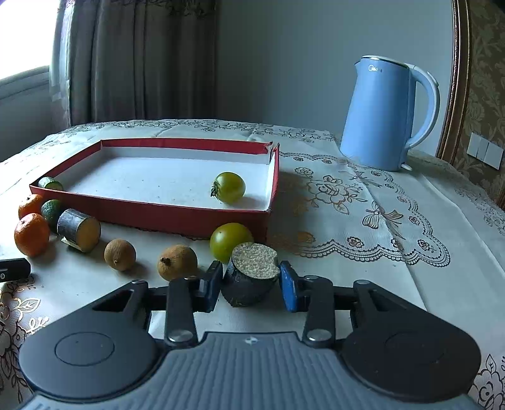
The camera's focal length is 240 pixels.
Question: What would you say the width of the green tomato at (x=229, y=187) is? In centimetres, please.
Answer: Around 3.5cm.

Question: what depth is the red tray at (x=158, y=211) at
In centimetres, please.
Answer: Around 19.3cm.

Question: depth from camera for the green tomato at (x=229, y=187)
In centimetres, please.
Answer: Around 24.4cm.

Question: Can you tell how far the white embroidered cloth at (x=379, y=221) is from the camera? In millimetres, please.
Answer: Around 249mm.

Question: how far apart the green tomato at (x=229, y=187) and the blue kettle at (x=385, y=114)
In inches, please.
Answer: Around 13.5in.

